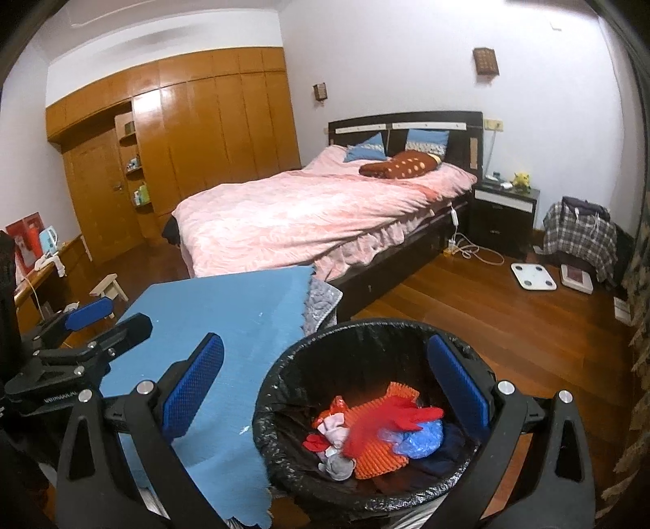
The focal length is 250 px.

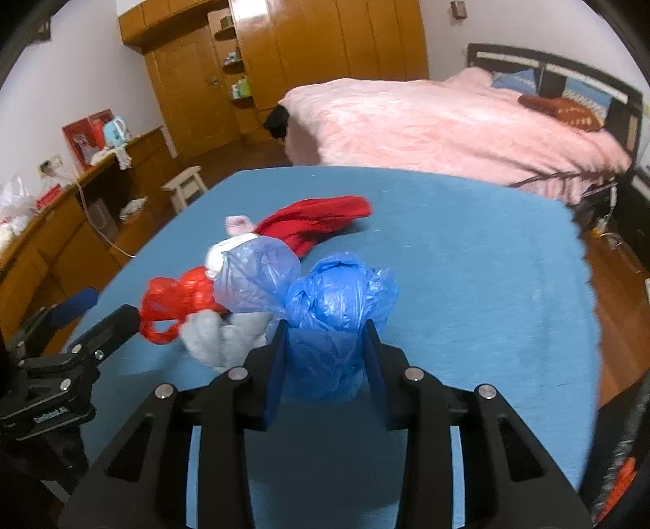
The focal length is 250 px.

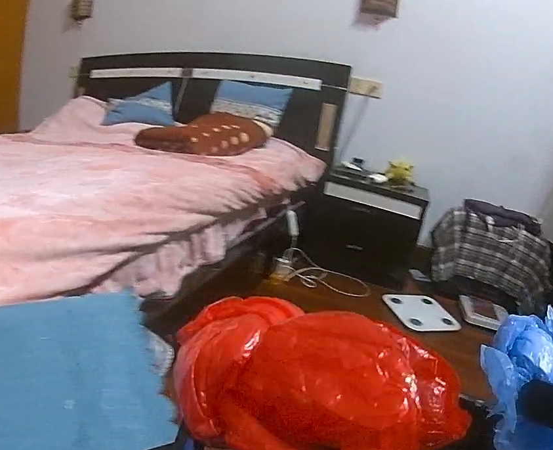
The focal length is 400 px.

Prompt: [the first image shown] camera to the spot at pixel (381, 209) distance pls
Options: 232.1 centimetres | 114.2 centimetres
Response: 114.2 centimetres

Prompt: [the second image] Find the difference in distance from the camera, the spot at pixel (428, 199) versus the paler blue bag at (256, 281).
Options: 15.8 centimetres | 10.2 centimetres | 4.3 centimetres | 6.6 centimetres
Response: 15.8 centimetres

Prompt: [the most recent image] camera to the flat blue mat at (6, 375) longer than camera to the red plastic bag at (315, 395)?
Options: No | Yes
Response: Yes

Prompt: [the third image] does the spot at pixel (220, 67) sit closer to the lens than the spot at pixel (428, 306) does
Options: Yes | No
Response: No

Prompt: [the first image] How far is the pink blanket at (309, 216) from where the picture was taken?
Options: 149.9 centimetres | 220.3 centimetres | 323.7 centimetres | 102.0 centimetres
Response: 102.0 centimetres

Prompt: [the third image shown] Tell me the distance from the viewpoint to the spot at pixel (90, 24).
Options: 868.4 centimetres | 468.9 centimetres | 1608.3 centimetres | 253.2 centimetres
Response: 253.2 centimetres

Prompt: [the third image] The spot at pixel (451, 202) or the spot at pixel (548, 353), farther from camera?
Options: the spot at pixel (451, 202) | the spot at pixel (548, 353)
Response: the spot at pixel (451, 202)

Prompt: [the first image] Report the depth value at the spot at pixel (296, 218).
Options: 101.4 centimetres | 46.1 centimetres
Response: 101.4 centimetres

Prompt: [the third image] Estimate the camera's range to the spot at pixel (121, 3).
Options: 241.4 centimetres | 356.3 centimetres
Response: 241.4 centimetres

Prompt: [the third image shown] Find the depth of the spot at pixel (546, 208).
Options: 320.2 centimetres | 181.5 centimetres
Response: 181.5 centimetres

